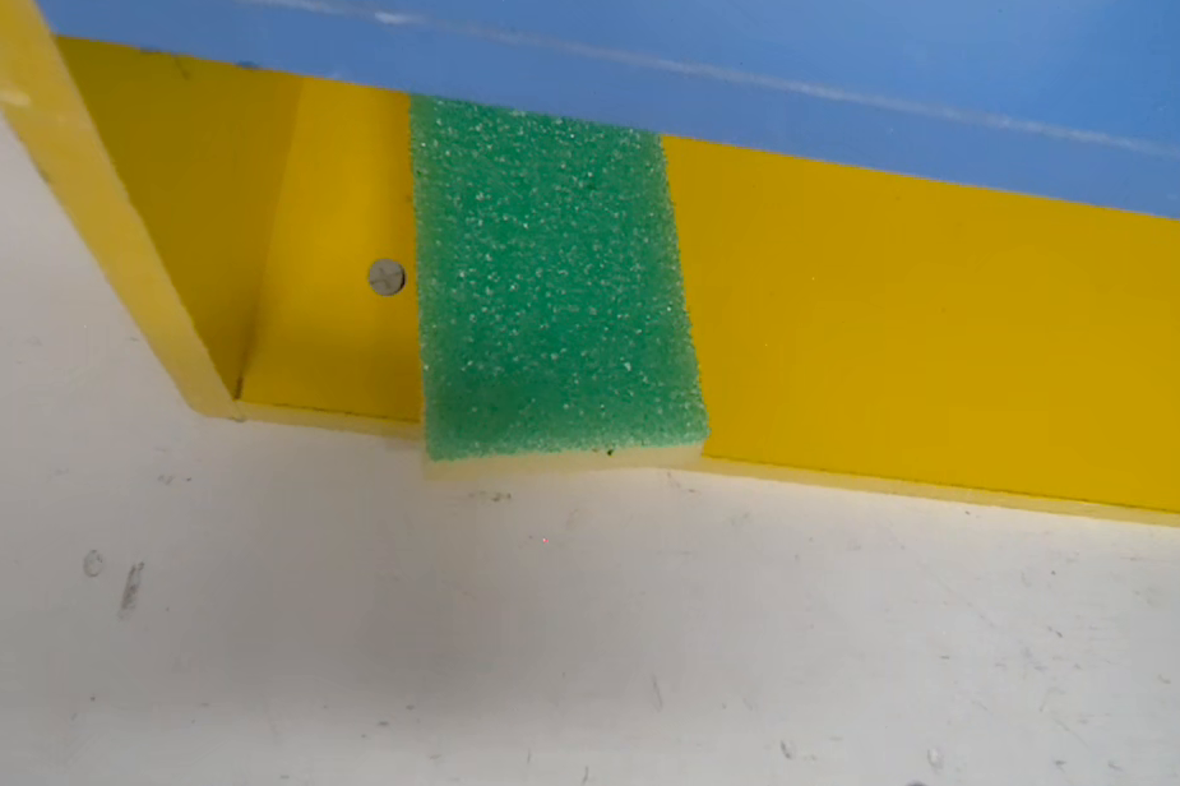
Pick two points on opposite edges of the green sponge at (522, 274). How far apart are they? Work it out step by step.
True size: about 6.6 cm
Endpoints: (416, 279), (680, 267)
Apparent size = sqrt((680 - 416)^2 + (279 - 267)^2) = 264 px
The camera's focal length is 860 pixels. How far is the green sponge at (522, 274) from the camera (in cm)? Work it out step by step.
Distance = focal length * true size / apparent size = 860 * 6.6 / 264 = 21.5 cm
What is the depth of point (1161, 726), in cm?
22.5
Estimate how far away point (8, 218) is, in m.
0.229
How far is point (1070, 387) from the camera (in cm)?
24.7
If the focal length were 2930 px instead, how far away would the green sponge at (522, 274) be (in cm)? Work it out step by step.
Distance = focal length * true size / apparent size = 2930 * 6.6 / 264 = 73.2 cm
